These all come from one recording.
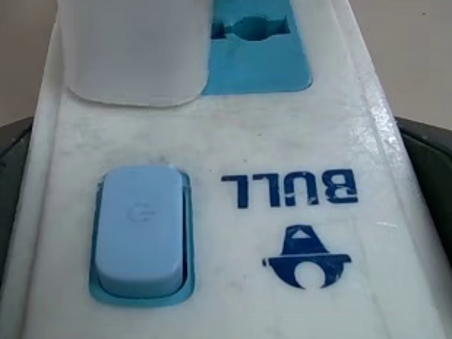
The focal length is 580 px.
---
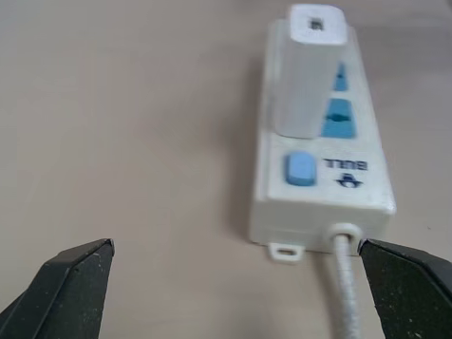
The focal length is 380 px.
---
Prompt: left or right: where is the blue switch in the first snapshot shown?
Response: left

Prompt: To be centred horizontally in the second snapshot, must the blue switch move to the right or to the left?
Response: left

